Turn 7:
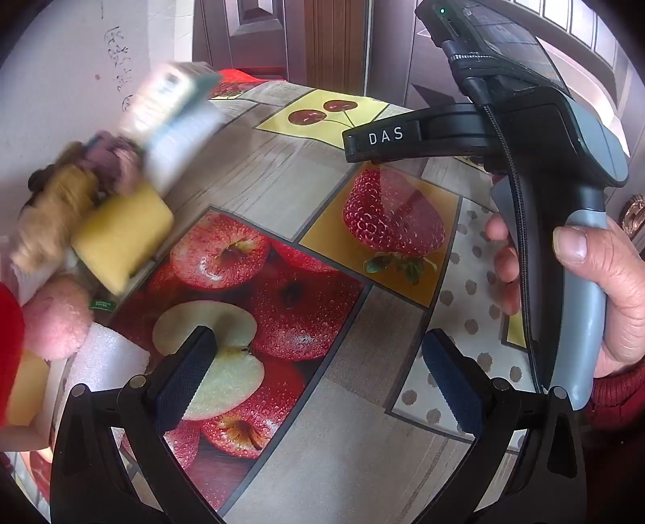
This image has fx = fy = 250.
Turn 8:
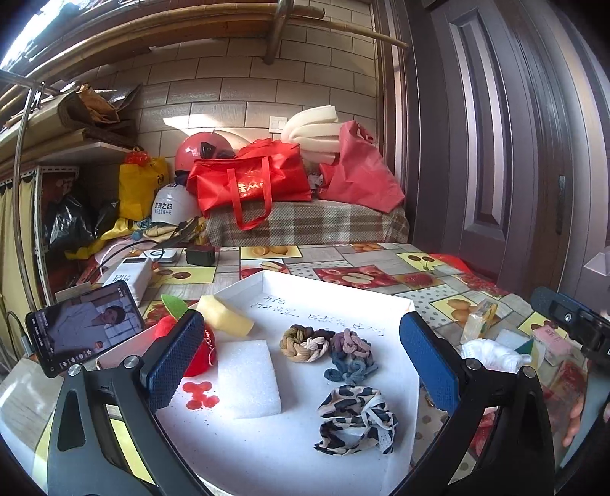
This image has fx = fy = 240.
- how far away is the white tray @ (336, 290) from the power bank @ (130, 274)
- 34.9 cm
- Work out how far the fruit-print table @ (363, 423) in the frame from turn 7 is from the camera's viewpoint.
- 9.2 cm
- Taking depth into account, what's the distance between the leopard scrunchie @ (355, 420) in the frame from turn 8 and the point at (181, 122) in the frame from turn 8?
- 121.7 cm
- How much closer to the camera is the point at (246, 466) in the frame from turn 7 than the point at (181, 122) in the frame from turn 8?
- 81.2 cm
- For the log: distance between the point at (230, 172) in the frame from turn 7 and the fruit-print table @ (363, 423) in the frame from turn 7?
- 19.6 cm
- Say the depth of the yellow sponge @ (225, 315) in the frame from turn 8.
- 23.5 cm
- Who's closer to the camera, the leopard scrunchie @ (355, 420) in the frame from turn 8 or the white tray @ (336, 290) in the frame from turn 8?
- The leopard scrunchie
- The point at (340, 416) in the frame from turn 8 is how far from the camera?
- 13.7 cm
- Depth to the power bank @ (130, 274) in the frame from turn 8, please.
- 32.6 cm
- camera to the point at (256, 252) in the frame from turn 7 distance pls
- 14.1 cm
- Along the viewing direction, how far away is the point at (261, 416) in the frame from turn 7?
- 9.4 cm
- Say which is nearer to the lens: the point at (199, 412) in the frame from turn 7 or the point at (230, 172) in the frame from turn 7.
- The point at (199, 412) in the frame from turn 7
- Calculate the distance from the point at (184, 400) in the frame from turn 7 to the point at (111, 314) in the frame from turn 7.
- 9.7 cm
